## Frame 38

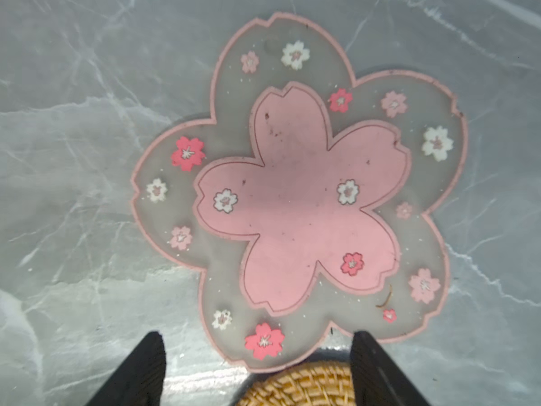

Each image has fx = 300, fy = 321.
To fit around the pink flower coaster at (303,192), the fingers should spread 154 mm.
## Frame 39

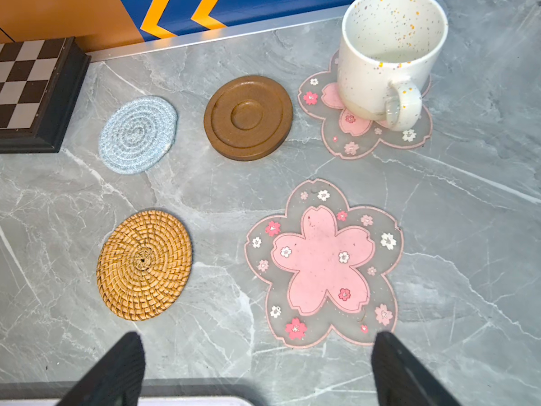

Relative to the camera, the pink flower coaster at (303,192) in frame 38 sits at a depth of 144 mm.
